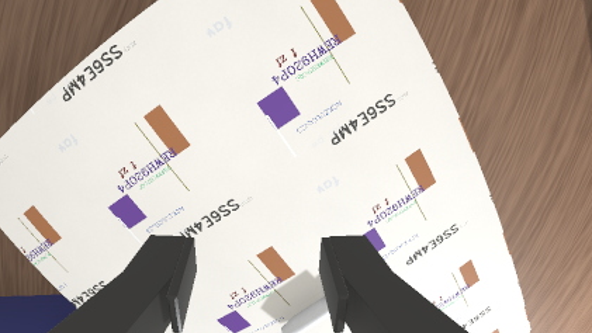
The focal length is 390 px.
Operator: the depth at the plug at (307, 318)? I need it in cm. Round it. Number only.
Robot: 14
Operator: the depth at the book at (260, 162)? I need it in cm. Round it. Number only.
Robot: 12
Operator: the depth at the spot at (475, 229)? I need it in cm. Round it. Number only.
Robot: 15
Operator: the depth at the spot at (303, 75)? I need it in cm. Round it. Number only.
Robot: 11
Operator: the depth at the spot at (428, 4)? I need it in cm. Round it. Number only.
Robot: 15
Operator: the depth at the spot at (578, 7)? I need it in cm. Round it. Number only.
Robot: 16
